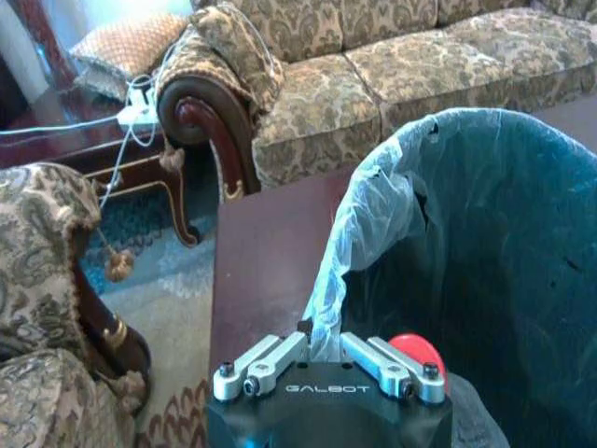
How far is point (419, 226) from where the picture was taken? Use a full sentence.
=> The estimated depth of point (419, 226) from the camera is 24.4 centimetres.
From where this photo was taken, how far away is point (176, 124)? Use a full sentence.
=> The camera depth at point (176, 124) is 112.0 centimetres.
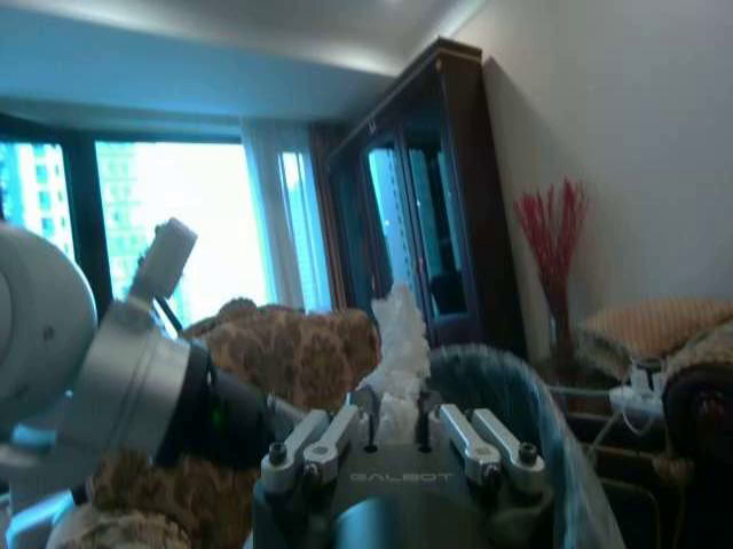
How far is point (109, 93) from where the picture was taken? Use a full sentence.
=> The estimated depth of point (109, 93) from the camera is 240.4 centimetres.
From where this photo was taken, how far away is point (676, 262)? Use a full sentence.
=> The camera depth at point (676, 262) is 174.6 centimetres.
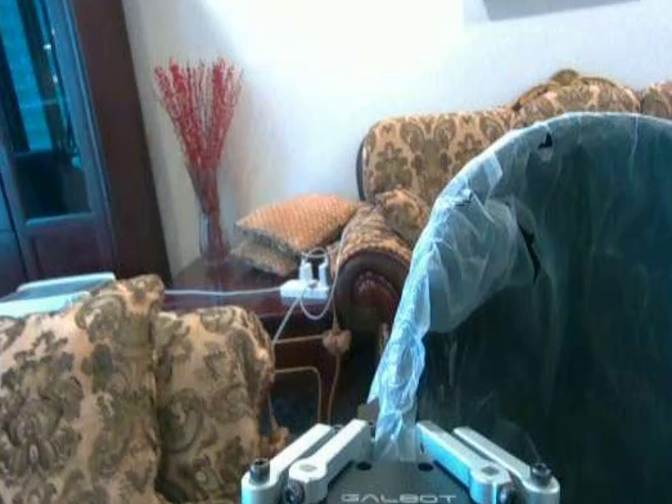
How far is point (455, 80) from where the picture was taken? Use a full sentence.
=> The estimated depth of point (455, 80) from the camera is 209.1 centimetres.
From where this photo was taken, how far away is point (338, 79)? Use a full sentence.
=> The camera depth at point (338, 79) is 214.3 centimetres.
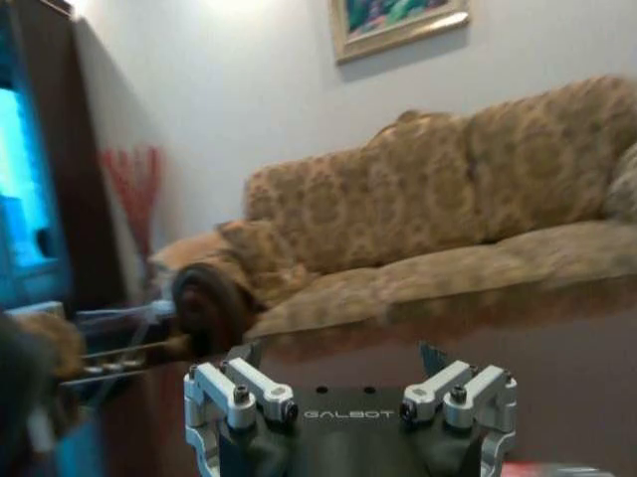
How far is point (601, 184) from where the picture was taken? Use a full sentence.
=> The estimated depth of point (601, 184) from the camera is 148.9 centimetres.
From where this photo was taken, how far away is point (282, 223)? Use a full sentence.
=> The camera depth at point (282, 223) is 180.4 centimetres.
